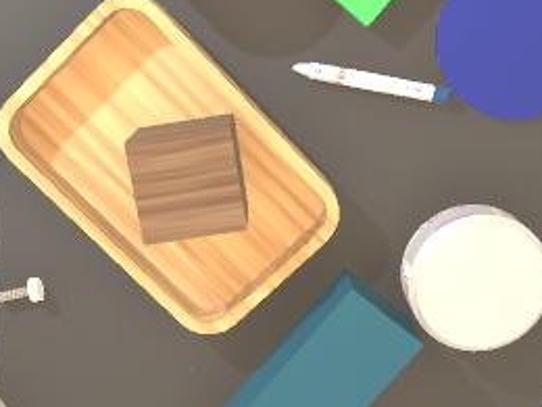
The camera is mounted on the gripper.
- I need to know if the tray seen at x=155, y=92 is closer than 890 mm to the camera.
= yep
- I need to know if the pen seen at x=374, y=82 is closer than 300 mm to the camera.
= nope
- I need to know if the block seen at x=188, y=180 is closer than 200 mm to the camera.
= nope
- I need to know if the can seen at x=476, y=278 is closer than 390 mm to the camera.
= nope
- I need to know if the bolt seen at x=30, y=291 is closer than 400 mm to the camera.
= nope
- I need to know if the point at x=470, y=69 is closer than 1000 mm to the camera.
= yep
